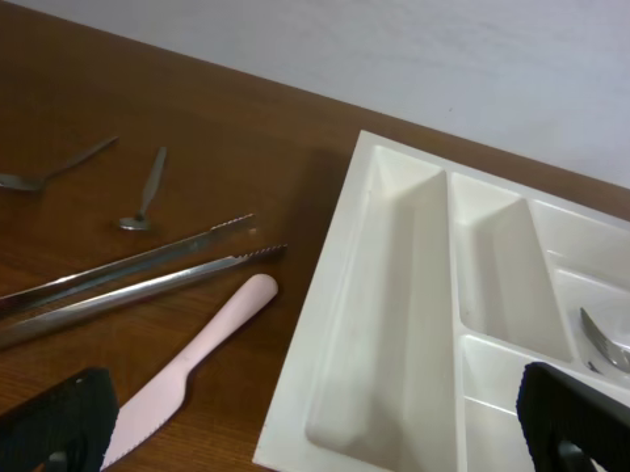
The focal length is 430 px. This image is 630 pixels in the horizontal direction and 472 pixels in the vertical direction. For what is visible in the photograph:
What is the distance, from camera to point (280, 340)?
280mm

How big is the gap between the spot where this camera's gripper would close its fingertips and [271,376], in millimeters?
174

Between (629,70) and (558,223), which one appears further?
(629,70)

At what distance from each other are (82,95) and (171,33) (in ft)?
0.610

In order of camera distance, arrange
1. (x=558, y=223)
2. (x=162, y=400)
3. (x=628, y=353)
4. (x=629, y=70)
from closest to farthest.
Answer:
(x=162, y=400) → (x=628, y=353) → (x=558, y=223) → (x=629, y=70)

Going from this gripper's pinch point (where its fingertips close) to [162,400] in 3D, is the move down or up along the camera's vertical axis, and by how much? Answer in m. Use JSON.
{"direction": "down", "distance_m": 0.054}

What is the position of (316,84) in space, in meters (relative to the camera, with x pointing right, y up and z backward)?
(0.003, 0.209, -0.586)

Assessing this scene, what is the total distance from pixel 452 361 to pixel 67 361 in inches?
8.41

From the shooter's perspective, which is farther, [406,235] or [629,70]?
[629,70]

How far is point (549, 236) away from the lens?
0.413 meters

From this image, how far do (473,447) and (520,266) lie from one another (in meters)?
0.171

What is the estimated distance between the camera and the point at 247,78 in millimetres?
572

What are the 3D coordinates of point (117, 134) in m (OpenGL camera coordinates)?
(-0.187, 0.096, -0.405)

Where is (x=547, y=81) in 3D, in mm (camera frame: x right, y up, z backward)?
(301, 199, -543)

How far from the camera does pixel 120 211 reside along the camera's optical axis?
331 mm

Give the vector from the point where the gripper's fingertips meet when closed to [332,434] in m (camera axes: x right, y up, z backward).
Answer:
(0.010, -0.078, -0.145)

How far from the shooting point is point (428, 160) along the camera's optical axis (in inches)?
15.61

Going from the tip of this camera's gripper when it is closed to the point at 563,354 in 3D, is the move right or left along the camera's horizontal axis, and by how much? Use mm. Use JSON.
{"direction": "right", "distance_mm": 161}

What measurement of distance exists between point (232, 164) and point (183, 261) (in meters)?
0.139

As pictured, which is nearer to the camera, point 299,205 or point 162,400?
point 162,400

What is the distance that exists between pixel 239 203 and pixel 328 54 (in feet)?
0.964

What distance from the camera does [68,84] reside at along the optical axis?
45.1cm

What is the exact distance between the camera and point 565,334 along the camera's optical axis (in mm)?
279

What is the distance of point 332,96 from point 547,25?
0.277m

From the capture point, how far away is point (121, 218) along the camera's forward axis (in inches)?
12.86

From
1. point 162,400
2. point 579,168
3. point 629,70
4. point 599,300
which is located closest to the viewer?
point 162,400

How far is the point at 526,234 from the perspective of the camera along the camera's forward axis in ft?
1.230
